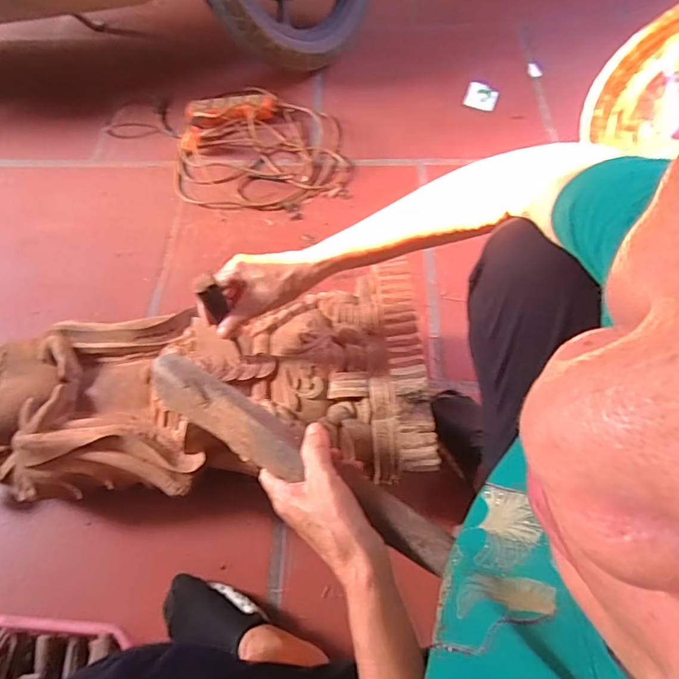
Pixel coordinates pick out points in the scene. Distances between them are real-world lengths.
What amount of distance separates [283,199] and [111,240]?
1.196 ft

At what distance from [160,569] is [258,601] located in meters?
0.150

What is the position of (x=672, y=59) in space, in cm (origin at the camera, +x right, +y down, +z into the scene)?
(65.0, -55.9, 101.5)

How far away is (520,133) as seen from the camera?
1097 millimetres

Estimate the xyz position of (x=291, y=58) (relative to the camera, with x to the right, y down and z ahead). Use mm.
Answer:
(-115, -642, 1049)

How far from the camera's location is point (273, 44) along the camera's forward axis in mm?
996

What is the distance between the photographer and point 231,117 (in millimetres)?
1020

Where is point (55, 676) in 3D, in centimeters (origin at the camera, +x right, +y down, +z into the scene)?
(-34.2, 40.3, 53.1)

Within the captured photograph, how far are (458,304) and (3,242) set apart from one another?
903mm

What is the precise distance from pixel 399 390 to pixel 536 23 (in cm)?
123.7

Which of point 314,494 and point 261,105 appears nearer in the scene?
point 314,494

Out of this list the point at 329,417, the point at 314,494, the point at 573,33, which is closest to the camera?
the point at 314,494

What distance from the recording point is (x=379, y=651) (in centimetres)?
33.6

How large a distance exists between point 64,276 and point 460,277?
29.59 inches

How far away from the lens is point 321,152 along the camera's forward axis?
1.039 metres

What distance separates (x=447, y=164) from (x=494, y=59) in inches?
16.71

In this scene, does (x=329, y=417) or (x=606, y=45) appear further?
(x=606, y=45)

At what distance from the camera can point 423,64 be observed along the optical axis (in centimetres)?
119.7

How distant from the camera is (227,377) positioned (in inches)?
22.50

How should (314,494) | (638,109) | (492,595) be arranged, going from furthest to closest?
(638,109) → (314,494) → (492,595)

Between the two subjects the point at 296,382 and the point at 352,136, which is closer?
the point at 296,382

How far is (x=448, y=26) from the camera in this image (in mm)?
1270

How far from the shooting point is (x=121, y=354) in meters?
0.638
